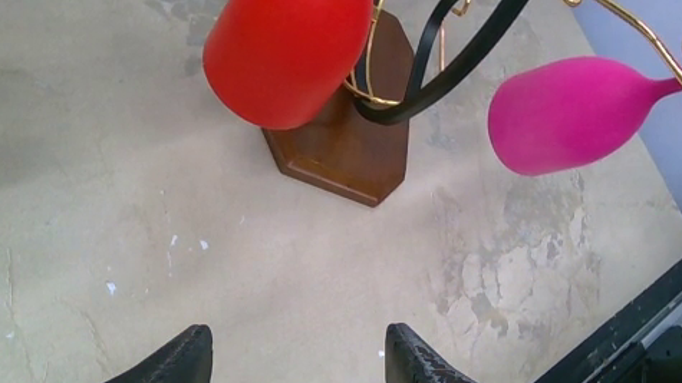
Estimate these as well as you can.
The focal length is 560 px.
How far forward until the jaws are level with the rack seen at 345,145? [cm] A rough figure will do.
30 cm
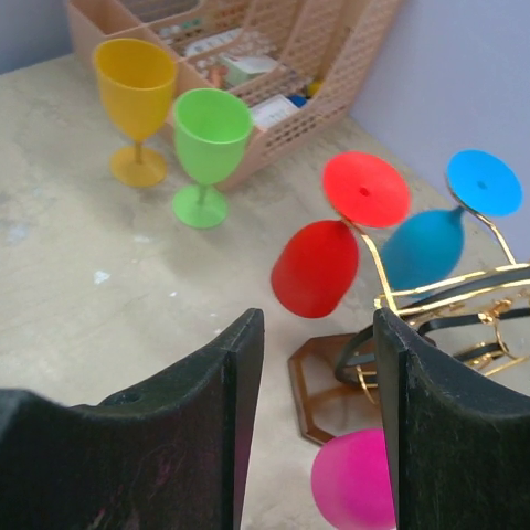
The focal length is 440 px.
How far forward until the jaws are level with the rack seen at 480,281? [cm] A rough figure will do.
12 cm
